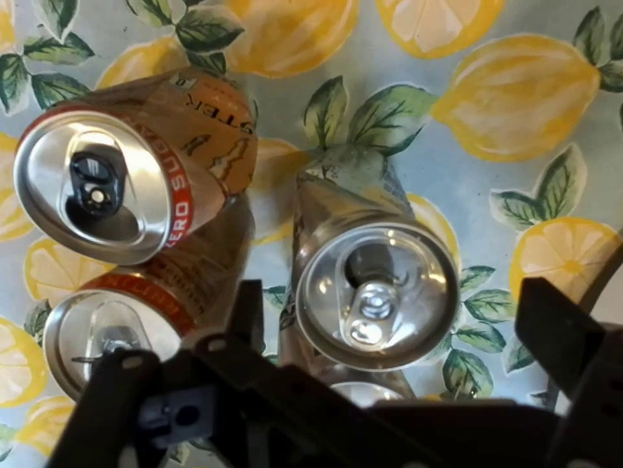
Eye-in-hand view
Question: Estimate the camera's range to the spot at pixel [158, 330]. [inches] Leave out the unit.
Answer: 6.1

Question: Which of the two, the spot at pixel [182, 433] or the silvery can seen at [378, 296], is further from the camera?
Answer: silvery can seen at [378, 296]

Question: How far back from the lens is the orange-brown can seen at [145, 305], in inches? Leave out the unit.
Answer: 6.1

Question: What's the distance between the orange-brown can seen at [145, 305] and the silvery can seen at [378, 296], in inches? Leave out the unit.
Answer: 3.0

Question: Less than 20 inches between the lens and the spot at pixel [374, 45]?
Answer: yes

